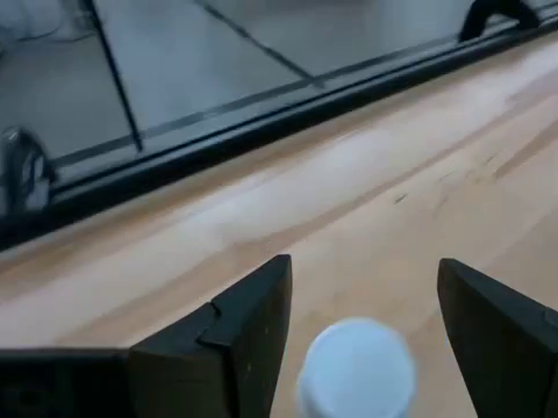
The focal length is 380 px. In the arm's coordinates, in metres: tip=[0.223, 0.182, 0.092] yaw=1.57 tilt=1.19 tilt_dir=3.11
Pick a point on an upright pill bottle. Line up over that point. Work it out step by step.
Upright pill bottle: pixel (357, 366)
Spot straight below the gripper: (357, 335)
Error right in the image ≈ 0.000 m
Error up in the image ≈ -0.011 m
Image right, in the arm's axes = (cos(yaw), sin(yaw)) = (cos(1.57), sin(1.57)) = (0.001, 1.000)
Image up, in the arm's axes = (-sin(yaw), cos(yaw)) = (-1.000, 0.001)
Move = error right · image right + error up · image up = 0.000 · (0.001, 1.000) + (-0.011) · (-1.000, 0.001) = (0.011, 0.000) m
Target = tip + move = (0.223, 0.182) + (0.011, 0.000) = (0.234, 0.182) m
Distance to move = √(0.011² + 0.000²) = 0.011 m
Already lined up (within 0.02 m)? 0.011 < 0.02, so yes
